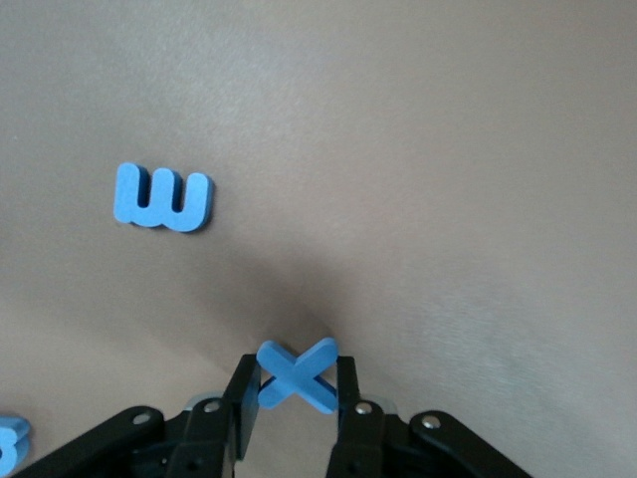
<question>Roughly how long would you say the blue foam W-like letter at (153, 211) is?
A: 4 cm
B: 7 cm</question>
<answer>A</answer>
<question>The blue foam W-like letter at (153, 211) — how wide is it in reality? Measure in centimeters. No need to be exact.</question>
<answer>2 cm</answer>
